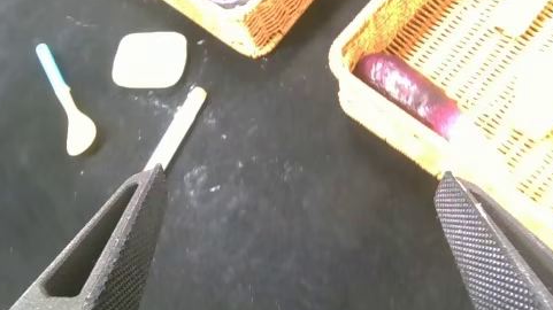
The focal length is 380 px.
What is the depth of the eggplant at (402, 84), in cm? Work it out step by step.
Physical span ~ 9.8 cm
Opposite edges: (363, 57), (460, 125)
Apparent span = sqrt((460 - 363)**2 + (125 - 57)**2) = 118 px
Distance from the camera = focal length * physical span / apparent span = 380 * 9.8 / 118 = 31.6 cm
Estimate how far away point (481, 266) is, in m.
0.101
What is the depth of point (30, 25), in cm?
52.9
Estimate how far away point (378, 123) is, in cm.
32.3
